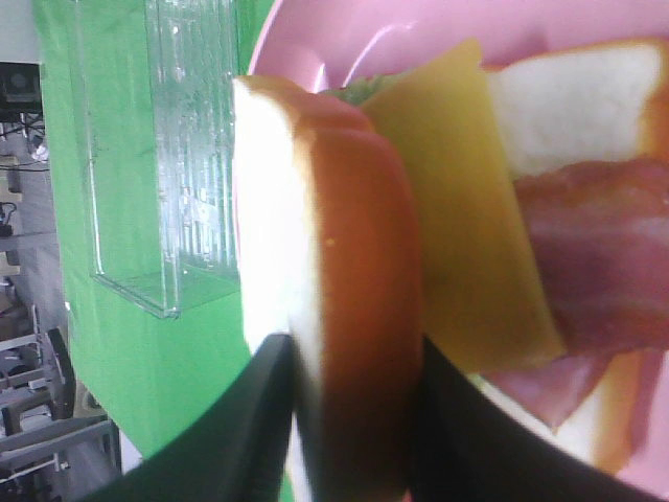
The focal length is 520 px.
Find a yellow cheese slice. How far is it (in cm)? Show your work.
Location: (488, 319)
Edge pixels: (418, 68), (502, 367)
Apparent span = sqrt((502 - 418)^2 + (367 - 68)^2) = 311 px
Real span: about 8.5 cm
Depth = focal length * real span / apparent span = 520 * 8.5 / 311 = 14.2 cm
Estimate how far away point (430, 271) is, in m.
0.145
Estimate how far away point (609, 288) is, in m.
0.117
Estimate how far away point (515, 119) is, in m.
0.133
